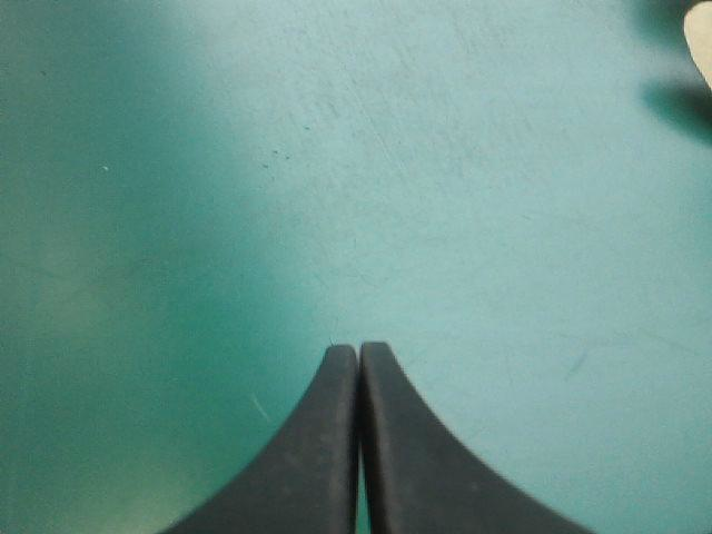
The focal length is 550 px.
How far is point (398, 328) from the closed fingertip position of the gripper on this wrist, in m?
0.213

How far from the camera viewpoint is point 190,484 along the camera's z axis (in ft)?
1.000

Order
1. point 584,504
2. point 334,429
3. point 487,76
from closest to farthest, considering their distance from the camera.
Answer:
1. point 334,429
2. point 584,504
3. point 487,76

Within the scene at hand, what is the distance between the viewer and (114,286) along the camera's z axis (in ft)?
1.163

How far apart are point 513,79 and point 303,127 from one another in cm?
15.4

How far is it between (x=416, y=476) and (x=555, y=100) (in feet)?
1.197

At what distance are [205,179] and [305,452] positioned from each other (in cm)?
32.7

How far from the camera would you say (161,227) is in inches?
14.52

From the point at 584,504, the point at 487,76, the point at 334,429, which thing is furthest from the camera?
the point at 487,76

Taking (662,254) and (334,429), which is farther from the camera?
(662,254)

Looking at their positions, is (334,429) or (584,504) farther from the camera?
(584,504)

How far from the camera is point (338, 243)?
356 mm

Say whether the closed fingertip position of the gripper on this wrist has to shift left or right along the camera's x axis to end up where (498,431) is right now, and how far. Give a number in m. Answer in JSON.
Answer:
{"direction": "right", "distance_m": 0.079}

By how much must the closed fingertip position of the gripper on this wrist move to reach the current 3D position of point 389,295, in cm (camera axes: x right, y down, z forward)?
(2.2, 0.3, 21.9)

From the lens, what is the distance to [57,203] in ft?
1.252

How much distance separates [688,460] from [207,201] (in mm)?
319

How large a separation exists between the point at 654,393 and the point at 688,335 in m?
0.040

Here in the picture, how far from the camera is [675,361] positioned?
311mm

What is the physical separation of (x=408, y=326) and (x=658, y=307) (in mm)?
144

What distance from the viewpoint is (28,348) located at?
0.342 metres

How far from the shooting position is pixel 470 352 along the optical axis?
0.322 m

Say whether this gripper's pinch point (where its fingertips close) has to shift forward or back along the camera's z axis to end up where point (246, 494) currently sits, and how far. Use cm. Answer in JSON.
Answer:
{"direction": "back", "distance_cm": 5.4}

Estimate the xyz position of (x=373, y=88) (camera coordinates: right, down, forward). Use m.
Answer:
(0.016, -0.111, 0.402)

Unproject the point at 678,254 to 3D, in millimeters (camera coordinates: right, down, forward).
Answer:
(196, 9, 335)

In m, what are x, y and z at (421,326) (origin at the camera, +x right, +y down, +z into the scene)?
(0.042, 0.052, 0.330)

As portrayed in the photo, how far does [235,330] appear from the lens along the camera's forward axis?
33.7 centimetres
